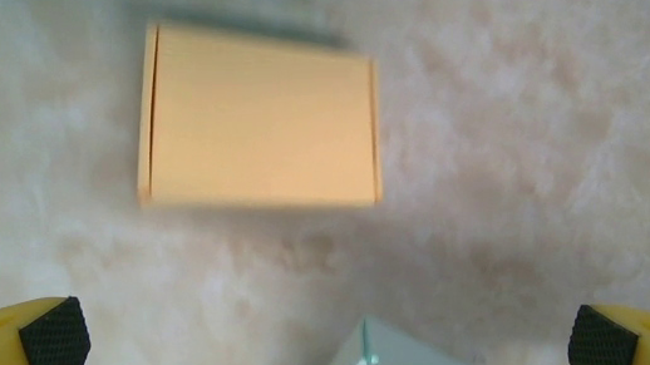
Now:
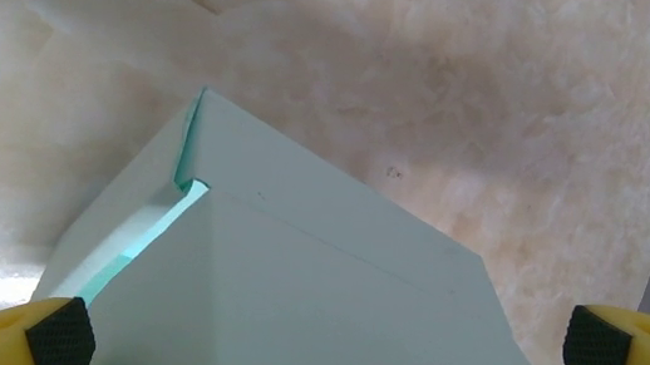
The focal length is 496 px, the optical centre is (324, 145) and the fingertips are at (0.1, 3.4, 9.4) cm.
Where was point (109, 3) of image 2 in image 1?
[277, 282]
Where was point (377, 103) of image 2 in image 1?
[451, 309]
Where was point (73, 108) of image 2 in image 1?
[265, 350]
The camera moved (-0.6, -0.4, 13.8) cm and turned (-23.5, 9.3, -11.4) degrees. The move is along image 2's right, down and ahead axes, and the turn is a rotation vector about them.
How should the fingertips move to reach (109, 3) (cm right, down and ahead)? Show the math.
Match in image 1: (277, 282)
Lens distortion: small
With the camera's turn undone = (277, 282) rotated by (23.5, -9.3, 11.4) degrees = (189, 56)
Shift in x = 189 − 109 = 80 px
Pixels from centre = 189 − 324 = -135 px
Depth = (focal length × move right − pixels from centre × move ahead) / shift = (496 × (-0.6) − (-135) × 13.8) / 80 = (-297.6 − (-1863)) / 80 = 1565.4 / 80 = 19.6 cm
Right of the camera = (x − centre x) × depth / focal length = (109 − 324) × 19.6 / 496 = -8.5 cm
Down from the camera = (y − centre y) × depth / focal length = (3 − 145) × 19.6 / 496 = -5.6 cm
From the fingertips = (right, down, depth) − fingertips = (-8.5, -5.6, 19.6) − (0.1, 3.4, 9.4) = (-8.6, -9.0, 10.2) cm
Would closing now pinch that exact spot? no
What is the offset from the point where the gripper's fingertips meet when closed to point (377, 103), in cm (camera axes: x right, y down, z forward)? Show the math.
Match in image 1: (451, 309)
Lens distortion: small, but the point shifts too little to triangulate reliably
Depth ≈ 27.1 cm
Right of the camera = (x − centre x) × depth / focal length = (377 − 324) × 27.1 / 496 = 2.9 cm
Down from the camera = (y − centre y) × depth / focal length = (103 − 145) × 27.1 / 496 = -2.3 cm
From the fingertips = (right, down, depth) − fingertips = (2.9, -2.3, 27.1) − (0.1, 3.4, 9.4) = (2.8, -5.7, 17.7) cm
Would closing now pinch that exact spot? no
